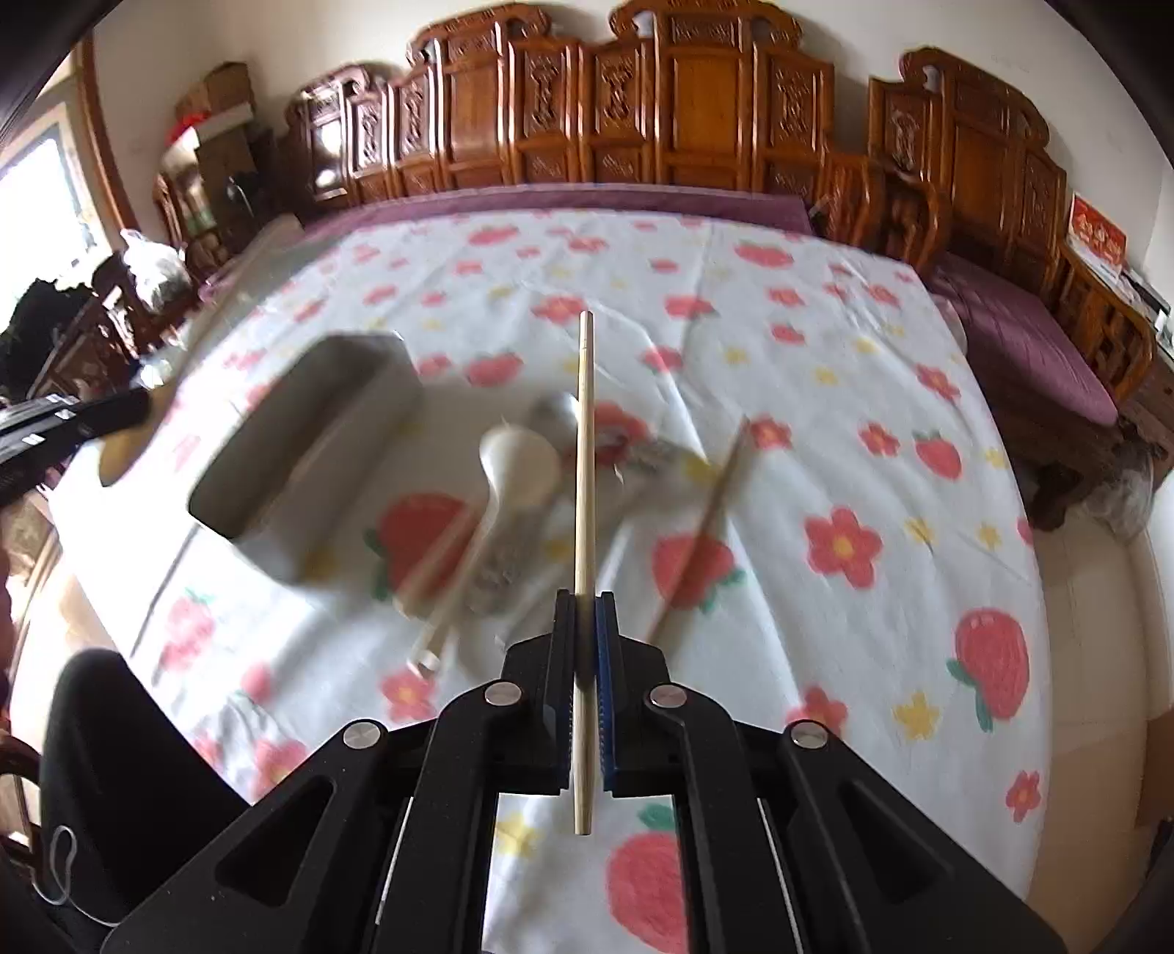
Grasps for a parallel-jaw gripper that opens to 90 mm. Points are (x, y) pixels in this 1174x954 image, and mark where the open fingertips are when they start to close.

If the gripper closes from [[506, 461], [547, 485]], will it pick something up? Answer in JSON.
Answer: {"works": false, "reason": "too_narrow"}

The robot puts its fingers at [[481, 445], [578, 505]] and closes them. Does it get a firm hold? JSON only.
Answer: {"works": true}

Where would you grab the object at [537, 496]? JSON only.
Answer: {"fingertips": [[468, 476], [578, 488]]}

